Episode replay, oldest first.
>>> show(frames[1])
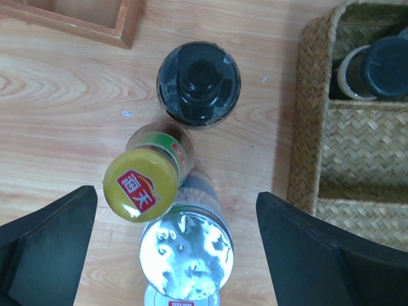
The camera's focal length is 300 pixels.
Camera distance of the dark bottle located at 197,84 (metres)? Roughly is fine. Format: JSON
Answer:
{"result_m": 0.19}
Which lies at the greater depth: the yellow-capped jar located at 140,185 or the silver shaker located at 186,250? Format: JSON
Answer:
{"result": "silver shaker"}
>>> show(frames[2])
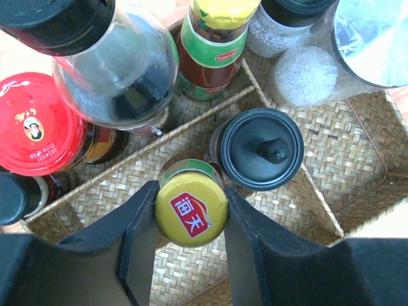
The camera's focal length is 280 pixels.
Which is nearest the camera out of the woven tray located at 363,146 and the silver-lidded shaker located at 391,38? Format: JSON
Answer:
{"result": "silver-lidded shaker"}
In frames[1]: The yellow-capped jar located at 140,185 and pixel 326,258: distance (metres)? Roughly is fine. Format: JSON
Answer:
{"result_m": 0.08}
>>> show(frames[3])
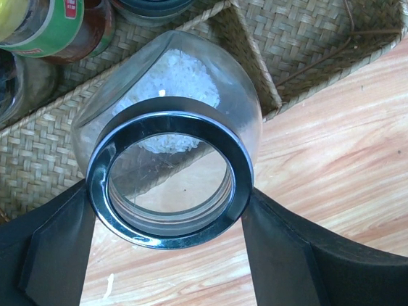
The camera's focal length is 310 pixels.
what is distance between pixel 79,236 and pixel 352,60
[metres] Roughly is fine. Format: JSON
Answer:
{"result_m": 0.22}
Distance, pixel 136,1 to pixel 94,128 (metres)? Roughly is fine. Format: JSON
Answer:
{"result_m": 0.06}
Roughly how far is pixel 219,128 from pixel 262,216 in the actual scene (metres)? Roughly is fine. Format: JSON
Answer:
{"result_m": 0.04}
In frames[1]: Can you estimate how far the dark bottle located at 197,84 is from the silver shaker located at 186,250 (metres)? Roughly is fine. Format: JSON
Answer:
{"result_m": 0.10}
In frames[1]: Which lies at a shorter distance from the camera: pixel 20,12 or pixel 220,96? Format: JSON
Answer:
{"result": "pixel 220,96"}
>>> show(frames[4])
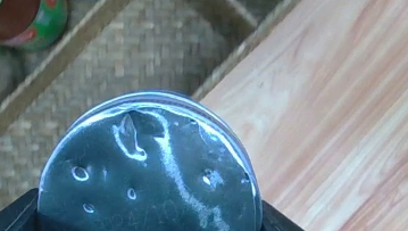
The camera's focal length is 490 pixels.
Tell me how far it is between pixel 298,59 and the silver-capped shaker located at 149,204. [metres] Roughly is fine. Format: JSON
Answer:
{"result_m": 0.27}
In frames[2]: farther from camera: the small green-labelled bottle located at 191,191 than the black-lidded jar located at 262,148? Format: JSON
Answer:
{"result": false}
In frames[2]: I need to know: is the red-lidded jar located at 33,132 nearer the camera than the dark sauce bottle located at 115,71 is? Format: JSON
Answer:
{"result": false}
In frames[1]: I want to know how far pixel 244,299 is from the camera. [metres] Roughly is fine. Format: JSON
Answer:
{"result_m": 0.34}
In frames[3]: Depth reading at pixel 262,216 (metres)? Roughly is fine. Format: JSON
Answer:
{"result_m": 0.11}
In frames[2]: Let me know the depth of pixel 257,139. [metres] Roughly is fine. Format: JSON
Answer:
{"result_m": 0.20}
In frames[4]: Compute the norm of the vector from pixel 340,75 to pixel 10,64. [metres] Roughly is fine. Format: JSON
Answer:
{"result_m": 0.23}
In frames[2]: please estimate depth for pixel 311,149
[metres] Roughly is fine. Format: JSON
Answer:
{"result_m": 0.32}
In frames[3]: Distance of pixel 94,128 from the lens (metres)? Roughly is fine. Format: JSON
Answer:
{"result_m": 0.14}
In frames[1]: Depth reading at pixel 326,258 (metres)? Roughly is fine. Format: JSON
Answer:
{"result_m": 0.08}
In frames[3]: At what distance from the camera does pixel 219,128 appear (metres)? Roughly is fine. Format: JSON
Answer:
{"result_m": 0.12}
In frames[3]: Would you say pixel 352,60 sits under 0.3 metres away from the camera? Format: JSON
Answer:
{"result": true}
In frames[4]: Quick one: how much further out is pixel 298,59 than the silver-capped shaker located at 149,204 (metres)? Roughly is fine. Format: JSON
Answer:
{"result_m": 0.25}
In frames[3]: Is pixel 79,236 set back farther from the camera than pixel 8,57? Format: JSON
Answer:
{"result": false}
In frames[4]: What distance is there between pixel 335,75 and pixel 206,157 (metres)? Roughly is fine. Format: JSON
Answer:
{"result_m": 0.27}
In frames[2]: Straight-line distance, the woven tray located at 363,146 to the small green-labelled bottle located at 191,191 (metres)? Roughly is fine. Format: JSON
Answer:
{"result_m": 0.27}
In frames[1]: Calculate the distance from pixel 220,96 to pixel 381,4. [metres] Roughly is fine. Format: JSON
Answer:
{"result_m": 0.16}
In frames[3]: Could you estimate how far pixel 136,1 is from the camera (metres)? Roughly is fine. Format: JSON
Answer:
{"result_m": 0.14}
